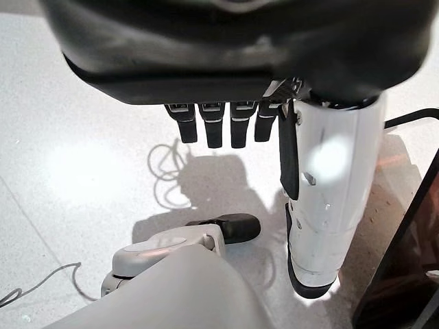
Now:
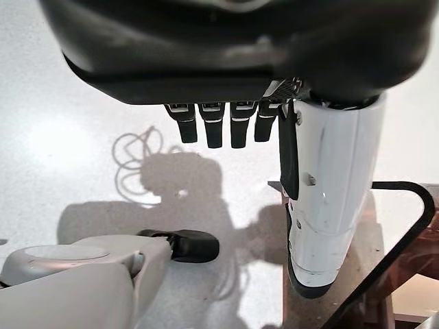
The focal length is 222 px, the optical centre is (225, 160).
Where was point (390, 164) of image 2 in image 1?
[412, 103]
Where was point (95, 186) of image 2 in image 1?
[136, 196]
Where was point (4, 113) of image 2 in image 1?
[44, 154]
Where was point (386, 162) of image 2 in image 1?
[407, 101]
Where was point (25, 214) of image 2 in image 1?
[86, 234]
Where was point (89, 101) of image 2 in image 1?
[109, 123]
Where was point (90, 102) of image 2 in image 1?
[111, 124]
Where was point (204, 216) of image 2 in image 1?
[238, 199]
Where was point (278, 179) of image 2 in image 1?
hidden
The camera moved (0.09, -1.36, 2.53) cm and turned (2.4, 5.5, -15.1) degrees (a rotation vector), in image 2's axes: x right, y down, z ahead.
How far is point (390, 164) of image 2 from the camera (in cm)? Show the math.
Match in image 1: (412, 103)
Lens distortion: small
Without the rotation = (412, 103) rotated by (-2.4, -5.5, 15.1) degrees = (384, 160)
Shift in x = 384 - 390 = -6 px, too small to triangulate
Estimated depth ≈ 65.6 cm
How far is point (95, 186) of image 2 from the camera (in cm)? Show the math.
Match in image 1: (136, 196)
Lens distortion: small
Without the rotation = (136, 196) rotated by (-2.4, -5.5, 15.1) degrees = (102, 179)
Shift in x = 102 - 95 = 7 px, too small to triangulate
Estimated depth ≈ 48.1 cm
